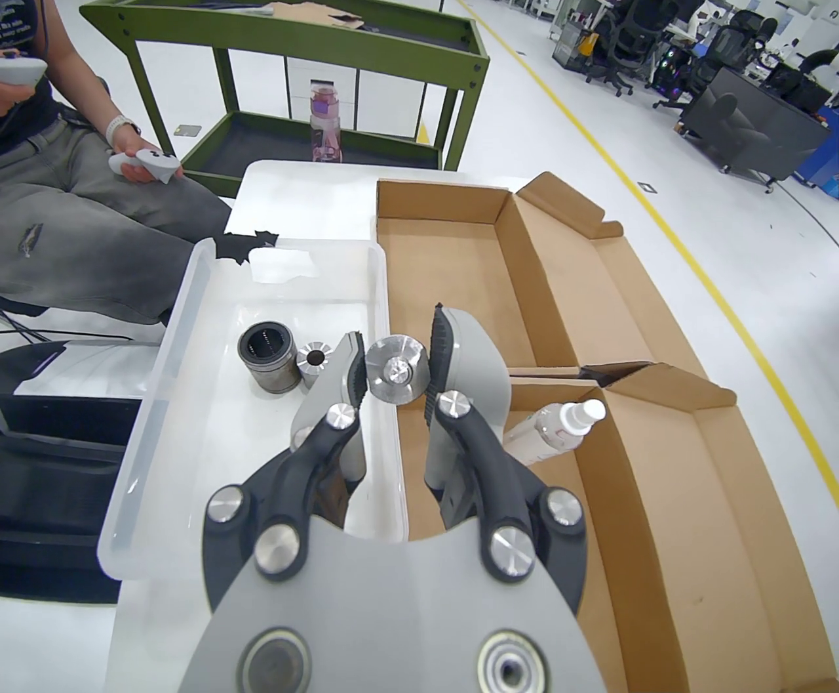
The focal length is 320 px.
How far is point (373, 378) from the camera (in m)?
0.12
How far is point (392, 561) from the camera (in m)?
0.06
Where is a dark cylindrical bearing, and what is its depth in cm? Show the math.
Pixel: (266, 345)
Opposite edges: (260, 322), (278, 393)
Span in the image = sqrt((278 - 260)^2 + (393 - 322)^2) = 73 px
True span: about 7.8 cm
Distance = focal length * true span / span in the image = 320 * 7.8 / 73 = 34.2 cm
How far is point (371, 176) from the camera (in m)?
0.59
